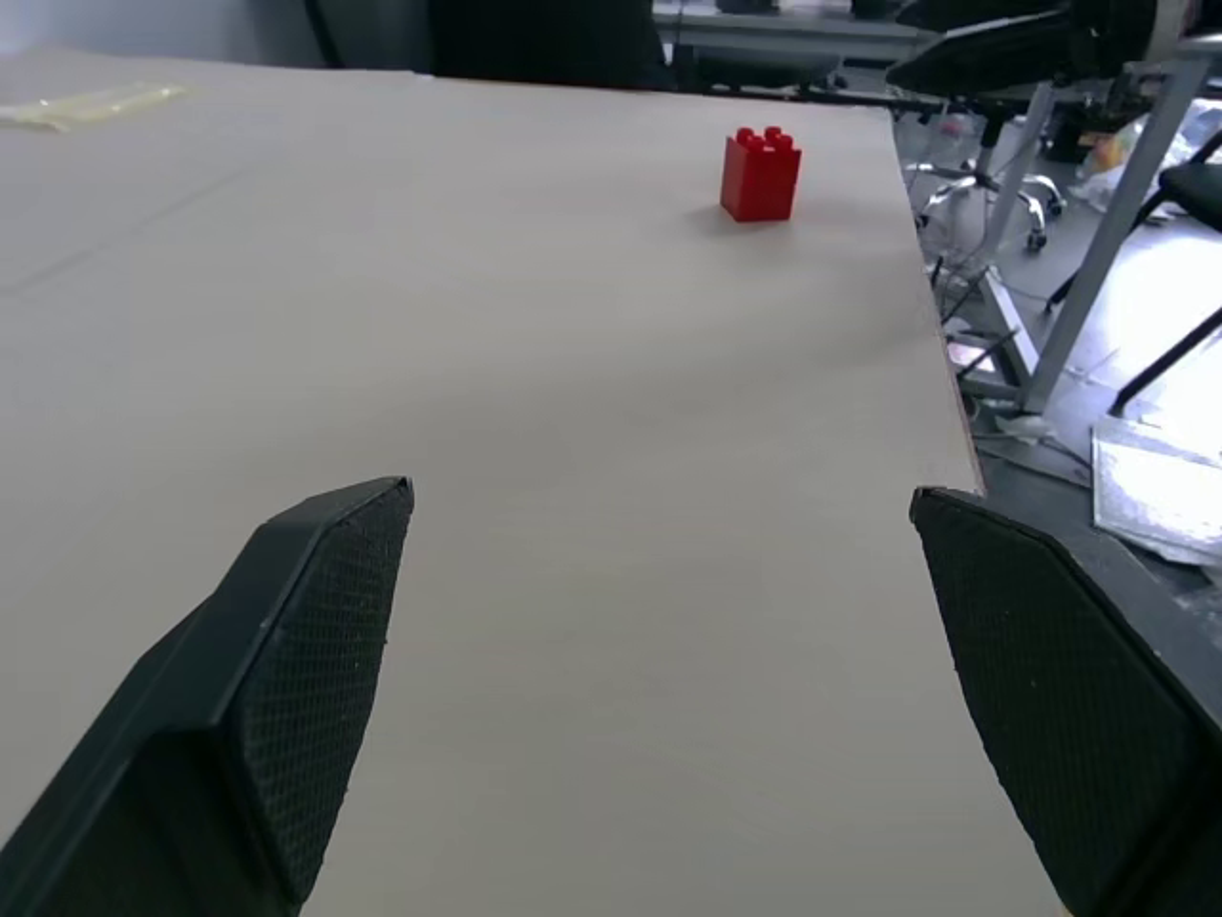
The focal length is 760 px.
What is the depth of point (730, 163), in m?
0.43
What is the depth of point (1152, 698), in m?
0.06
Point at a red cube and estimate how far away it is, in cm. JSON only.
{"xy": [760, 163], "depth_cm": 41.7}
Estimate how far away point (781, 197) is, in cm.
43.0
